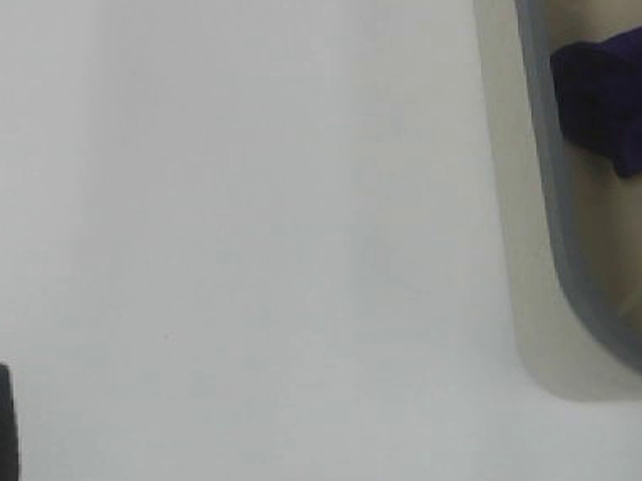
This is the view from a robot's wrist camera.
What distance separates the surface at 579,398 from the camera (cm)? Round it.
42 cm.
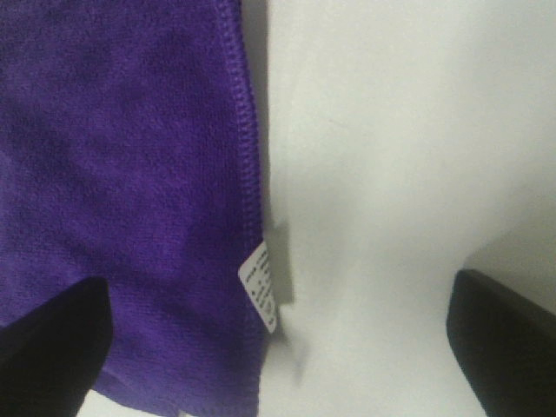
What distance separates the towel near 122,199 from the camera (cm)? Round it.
14 cm.
